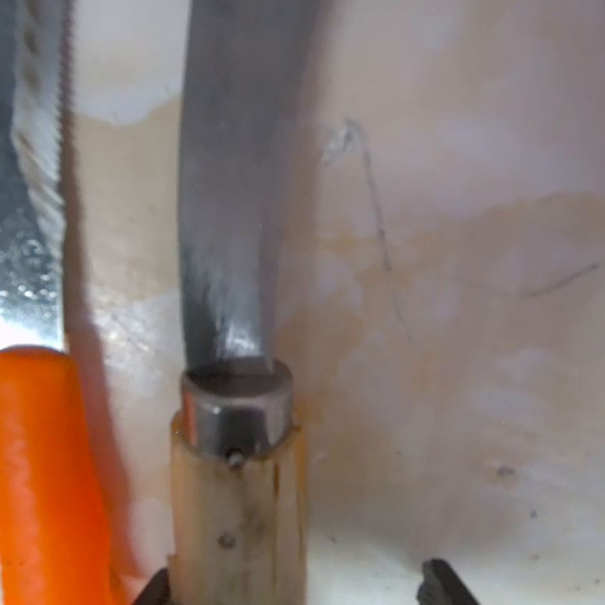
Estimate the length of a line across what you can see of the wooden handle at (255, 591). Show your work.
Actual size ~ 2.2 cm
Opposite edges: (172, 591), (305, 591)
Size in the image = 305 - 172 = 133 px
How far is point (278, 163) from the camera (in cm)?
6.9
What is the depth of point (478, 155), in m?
0.073
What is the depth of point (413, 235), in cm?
7.7
